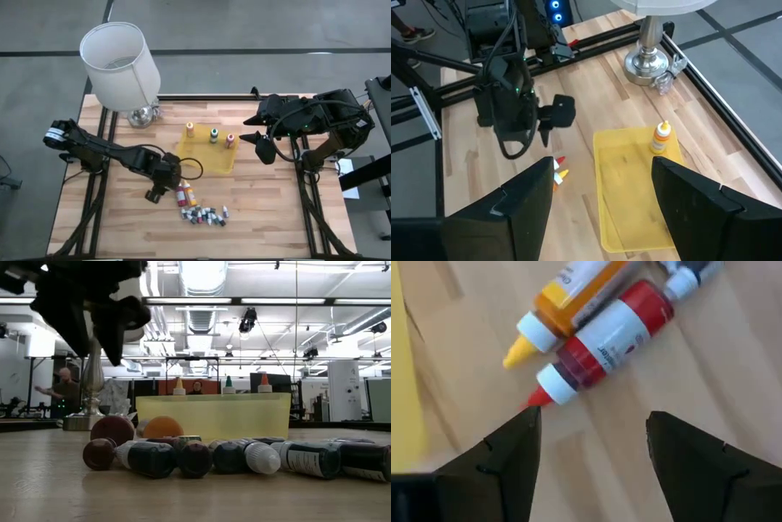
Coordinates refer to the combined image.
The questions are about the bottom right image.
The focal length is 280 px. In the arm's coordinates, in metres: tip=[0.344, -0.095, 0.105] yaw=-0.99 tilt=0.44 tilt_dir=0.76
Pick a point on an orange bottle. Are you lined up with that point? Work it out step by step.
Orange bottle: at (583, 275)
Going straight down, the gripper lands at: (597, 407)
Gap right in the image ≈ -0.009 m
Gap up in the image ≈ 0.083 m
Image right, in the arm's axes = (cos(yaw), sin(yaw)) = (cos(-0.99), sin(-0.99)) = (0.549, -0.836)
Image up, in the arm's axes = (-sin(yaw), cos(yaw)) = (0.836, 0.549)
Move = gap right × image right + gap up × image up = -0.009 × (0.549, -0.836) + 0.083 × (0.836, 0.549) = (0.064, 0.053) m
New position = tip + move = (0.344, -0.095) + (0.064, 0.053) = (0.408, -0.042) m
Distance to move = √(0.064² + 0.053²) = 0.083 m
Lined up (within 0.02 m)? 0.083 ≥ 0.02, so no
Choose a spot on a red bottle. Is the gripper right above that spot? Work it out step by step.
Red bottle: at (612, 342)
Going straight down, the gripper lands at: (597, 407)
Gap right in the image ≈ 0.009 m
Gap up in the image ≈ 0.042 m
Image right, in the arm's axes = (cos(yaw), sin(yaw)) = (cos(-0.99), sin(-0.99)) = (0.549, -0.836)
Image up, in the arm's axes = (-sin(yaw), cos(yaw)) = (0.836, 0.549)
Move = gap right × image right + gap up × image up = 0.009 × (0.549, -0.836) + 0.042 × (0.836, 0.549) = (0.040, 0.016) m
New position = tip + move = (0.344, -0.095) + (0.040, 0.016) = (0.384, -0.079) m
Distance to move = √(0.040² + 0.016²) = 0.043 m
Lined up (within 0.02 m)? 0.043 ≥ 0.02, so no
